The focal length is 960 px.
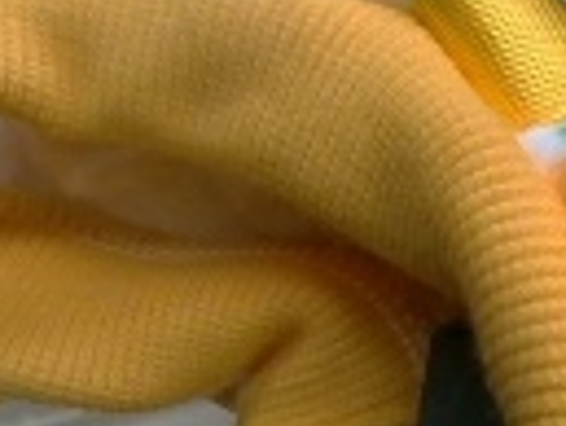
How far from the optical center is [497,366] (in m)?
0.079

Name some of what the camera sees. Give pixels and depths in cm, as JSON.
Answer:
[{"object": "cloth", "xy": [440, 204], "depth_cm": 8.7}]

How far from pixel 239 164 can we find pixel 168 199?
20mm

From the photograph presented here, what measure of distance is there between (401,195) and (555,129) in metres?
0.016

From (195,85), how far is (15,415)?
0.824ft

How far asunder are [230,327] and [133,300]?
1.2 cm

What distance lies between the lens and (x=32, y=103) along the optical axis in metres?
0.103

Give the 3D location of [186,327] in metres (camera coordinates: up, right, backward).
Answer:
(-0.014, -0.011, -0.116)

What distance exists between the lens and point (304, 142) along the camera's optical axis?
0.097 m

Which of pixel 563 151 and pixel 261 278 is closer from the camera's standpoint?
pixel 563 151

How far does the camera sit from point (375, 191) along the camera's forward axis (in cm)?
9.4

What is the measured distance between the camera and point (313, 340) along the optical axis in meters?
0.115

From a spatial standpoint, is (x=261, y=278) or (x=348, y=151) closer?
(x=348, y=151)

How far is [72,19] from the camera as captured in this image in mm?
102

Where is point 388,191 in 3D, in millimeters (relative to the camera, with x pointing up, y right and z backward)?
(2, 10, -93)

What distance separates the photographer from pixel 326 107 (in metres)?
0.095

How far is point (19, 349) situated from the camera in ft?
0.381
